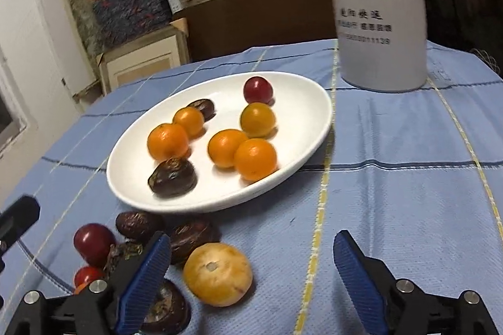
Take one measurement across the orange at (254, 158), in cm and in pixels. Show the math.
Real size ~ 3.4 cm
Opposite edges: (236, 169), (274, 148)
Size in the image = sqrt((274 - 236)**2 + (169 - 148)**2) = 43 px
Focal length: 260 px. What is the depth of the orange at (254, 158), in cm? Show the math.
Depth = focal length * real size / size in the image = 260 * 3.4 / 43 = 20.6 cm
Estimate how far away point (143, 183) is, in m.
0.256
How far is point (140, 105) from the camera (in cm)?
48.6
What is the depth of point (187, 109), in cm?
29.1
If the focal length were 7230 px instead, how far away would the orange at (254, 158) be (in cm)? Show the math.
Depth = focal length * real size / size in the image = 7230 * 3.4 / 43 = 571.7 cm
